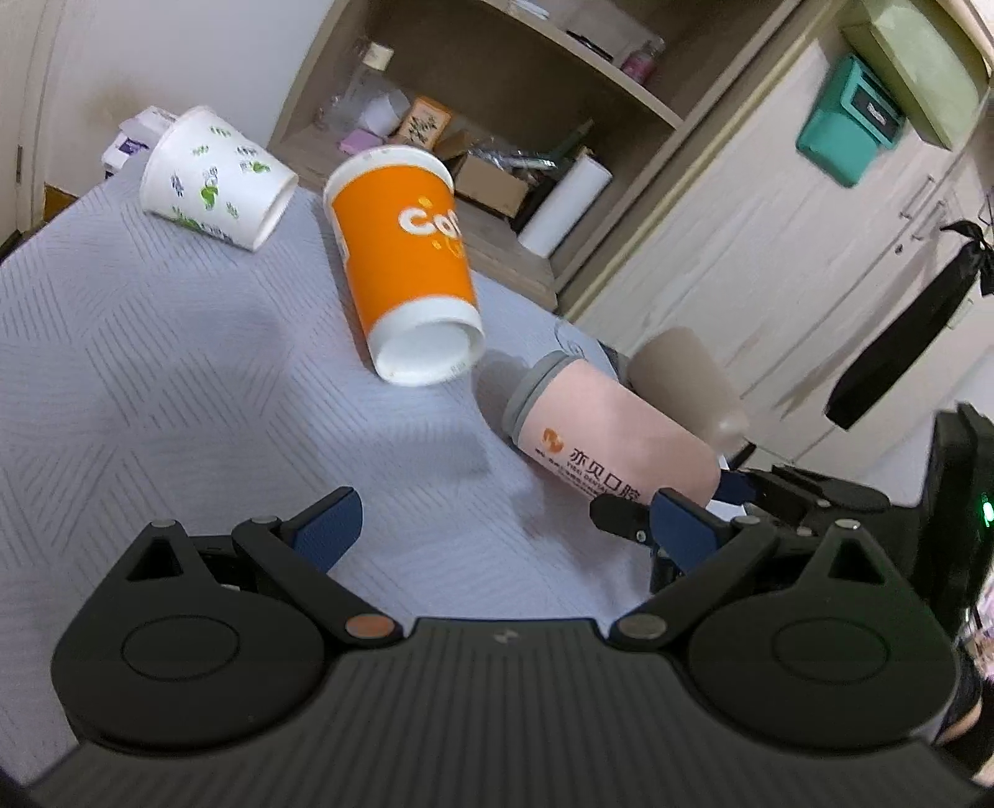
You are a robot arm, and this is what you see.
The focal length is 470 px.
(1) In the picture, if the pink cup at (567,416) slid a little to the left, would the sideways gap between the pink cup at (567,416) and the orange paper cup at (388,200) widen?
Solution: No
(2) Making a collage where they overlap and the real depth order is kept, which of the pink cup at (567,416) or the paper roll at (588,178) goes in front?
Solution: The pink cup
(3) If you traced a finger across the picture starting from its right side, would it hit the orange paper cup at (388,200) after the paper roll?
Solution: Yes
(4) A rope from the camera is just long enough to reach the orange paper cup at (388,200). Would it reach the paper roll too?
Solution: No
